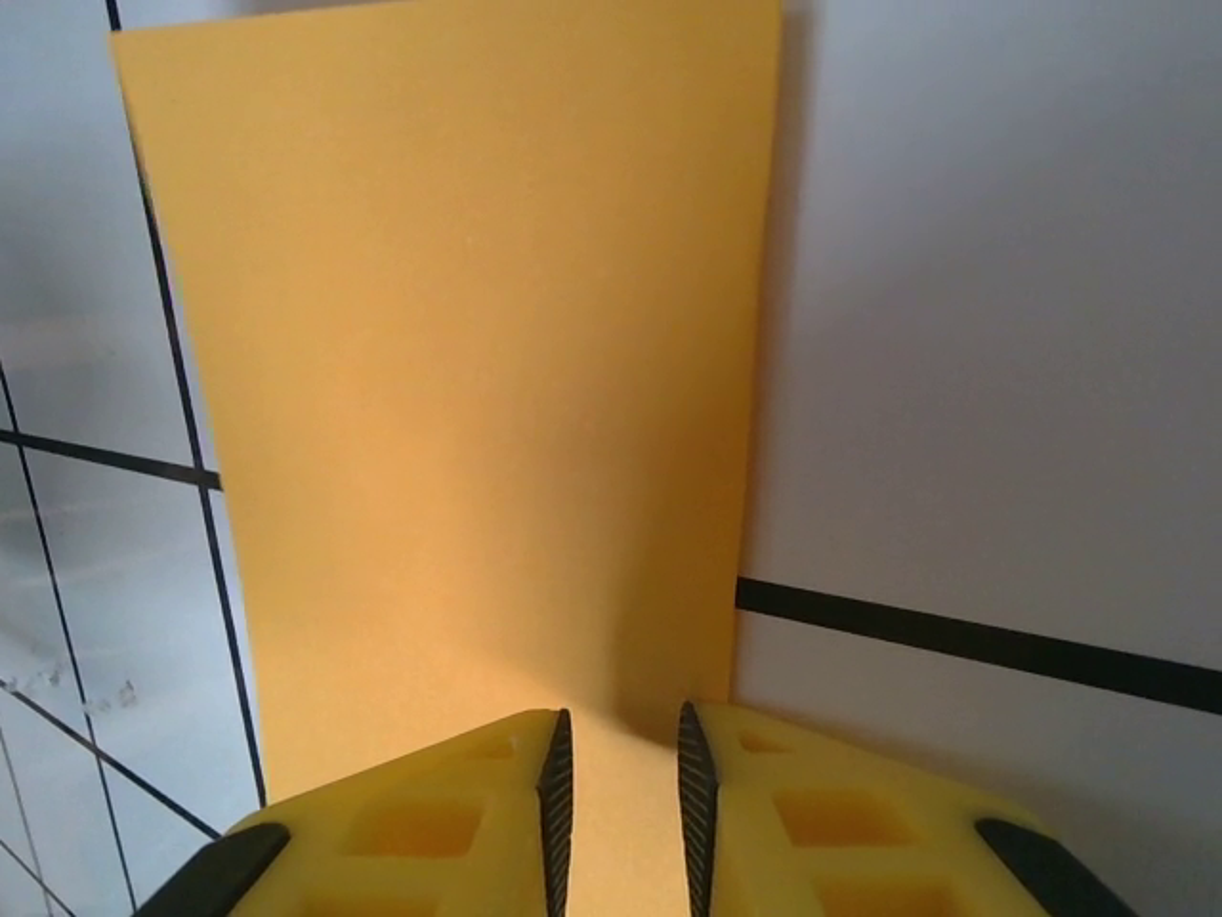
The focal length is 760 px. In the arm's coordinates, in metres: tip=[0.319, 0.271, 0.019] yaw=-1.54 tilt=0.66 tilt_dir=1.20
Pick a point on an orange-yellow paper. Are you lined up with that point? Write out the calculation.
Orange-yellow paper: at (464, 224)
Where the gripper would land if lowered straight down: (653, 723)
Error right in the picture ≈ -0.021 m
Error up in the picture ≈ 0.064 m
Picture right, in the arm's axes = (cos(yaw), sin(yaw)) = (cos(-1.54), sin(-1.54)) = (0.031, -1.000)
Picture up, in the arm's axes = (-sin(yaw), cos(yaw)) = (1.000, 0.031)
Move = error right × picture right + error up × picture up = -0.021 × (0.031, -1.000) + 0.064 × (1.000, 0.031) = (0.063, 0.023) m
Goal = tip + move = (0.319, 0.271) + (0.063, 0.023) = (0.382, 0.294) m
Distance to move = √(0.063² + 0.023²) = 0.067 m
Lined up (within 0.02 m)? 0.067 ≥ 0.02, so no
